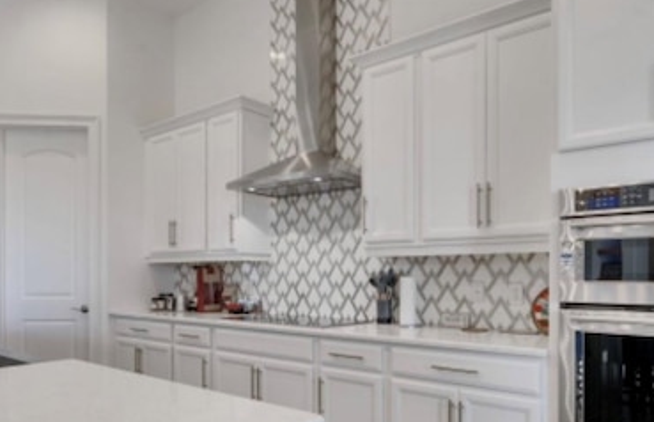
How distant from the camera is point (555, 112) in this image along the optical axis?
226cm

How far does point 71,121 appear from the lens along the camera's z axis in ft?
14.8

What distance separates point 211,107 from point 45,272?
2.00 metres

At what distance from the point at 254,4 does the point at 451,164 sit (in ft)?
8.15

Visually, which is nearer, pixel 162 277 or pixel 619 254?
pixel 619 254

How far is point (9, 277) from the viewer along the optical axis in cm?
441

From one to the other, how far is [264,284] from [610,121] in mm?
2751

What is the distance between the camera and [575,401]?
2069mm

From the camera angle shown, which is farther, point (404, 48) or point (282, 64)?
point (282, 64)

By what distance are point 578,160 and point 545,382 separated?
0.91 meters

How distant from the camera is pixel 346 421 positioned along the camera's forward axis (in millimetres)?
2820

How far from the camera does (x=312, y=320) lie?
3.64 metres

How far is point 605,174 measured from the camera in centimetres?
210

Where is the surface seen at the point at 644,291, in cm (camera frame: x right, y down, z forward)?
(115, 30, 196)

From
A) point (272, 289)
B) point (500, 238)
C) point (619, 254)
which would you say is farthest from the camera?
point (272, 289)

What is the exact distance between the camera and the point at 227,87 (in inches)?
184

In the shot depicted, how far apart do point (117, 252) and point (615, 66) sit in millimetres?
3793

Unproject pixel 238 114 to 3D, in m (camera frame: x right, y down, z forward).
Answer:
(-0.64, -0.68, 4.02)

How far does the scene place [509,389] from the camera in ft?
7.41

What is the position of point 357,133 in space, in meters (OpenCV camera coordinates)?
(0.20, -0.49, 3.67)

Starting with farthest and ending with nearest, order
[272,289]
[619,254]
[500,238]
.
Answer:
[272,289]
[500,238]
[619,254]

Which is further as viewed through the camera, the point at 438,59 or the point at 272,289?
the point at 272,289

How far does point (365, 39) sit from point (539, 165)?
5.42ft
